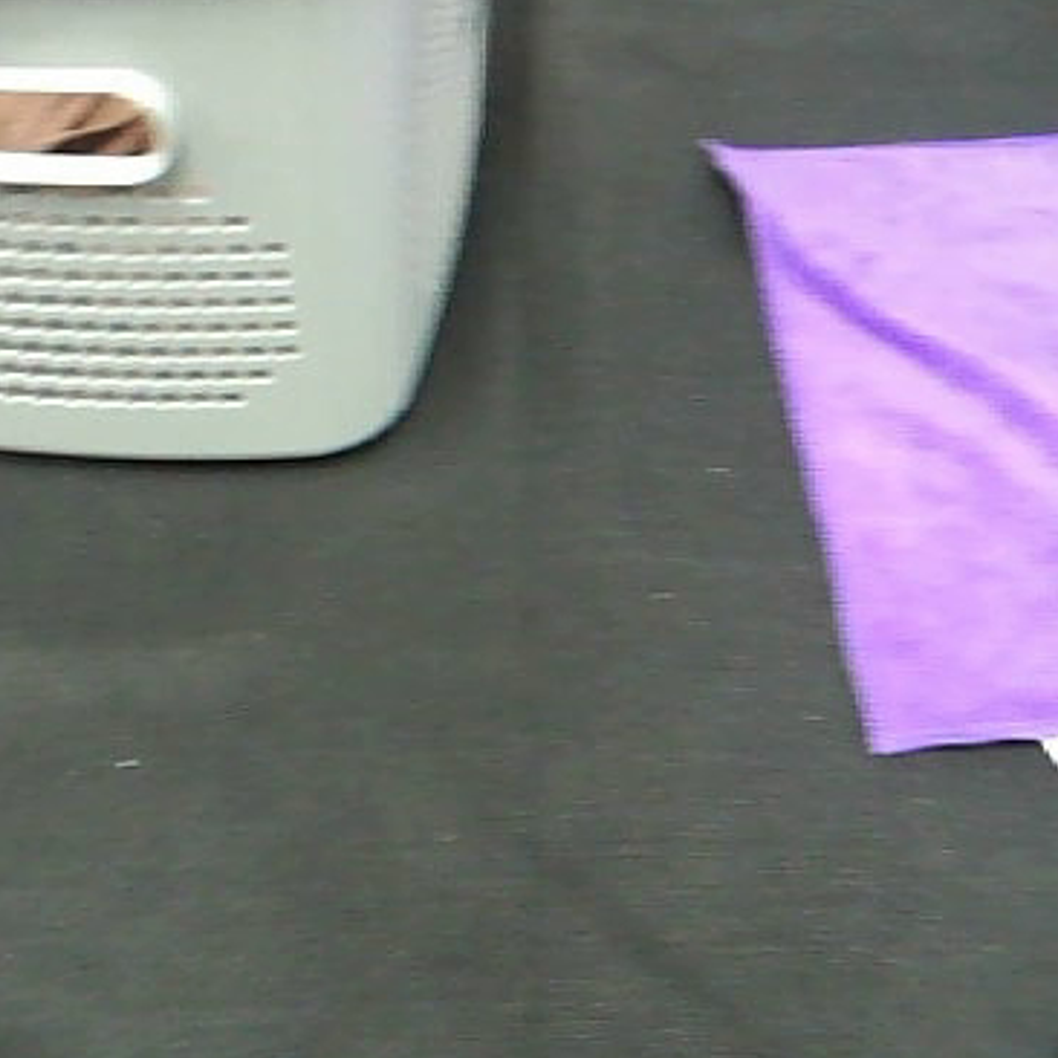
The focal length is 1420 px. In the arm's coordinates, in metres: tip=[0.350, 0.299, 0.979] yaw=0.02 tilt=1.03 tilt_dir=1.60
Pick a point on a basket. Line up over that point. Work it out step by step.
Basket: at (99, 241)
Where the gripper would land: below the picture
Offset right in the picture: about -0.116 m
Offset up in the picture: about 0.297 m
Picture right, in the arm's axes = (cos(yaw), sin(yaw)) = (cos(0.02), sin(0.02)) = (1.000, 0.020)
Picture up, in the arm's axes = (-sin(yaw), cos(yaw)) = (-0.020, 1.000)
Move = offset right * picture right + offset up * picture up = -0.116 * (1.000, 0.020) + 0.297 * (-0.020, 1.000) = (-0.122, 0.295) m
Goal = tip + move = (0.350, 0.299) + (-0.122, 0.295) = (0.228, 0.594) m
Distance to move = sqrt((-0.122)^2 + 0.295^2) = 0.319 m
Lined up to begin with (within 0.02 m)? 0.319 >= 0.02, so no
